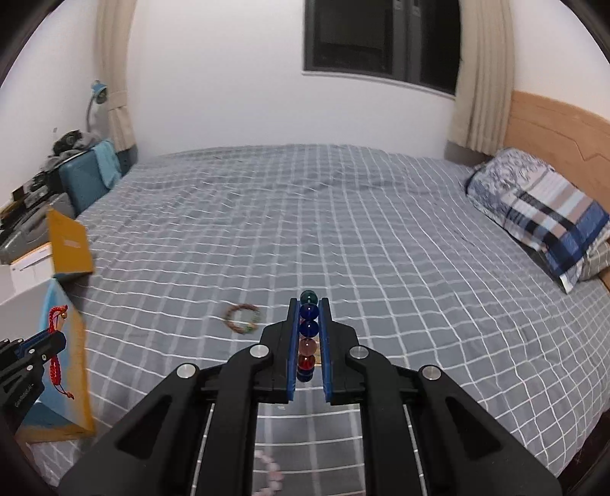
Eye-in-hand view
how far between the point at (348, 73) and the point at (402, 128)
(Unit: inches)

about 15.0 inches

Camera distance of the point at (217, 390)? (Unit: inches)

about 2.4 inches

Is the point at (176, 221) further back in the scene than the point at (437, 185)?

no

Please report the distance between the lens and the point at (508, 258). (Unit: inches)

about 19.1 inches

Is the point at (348, 73) out past 50 inches from the camera?

no

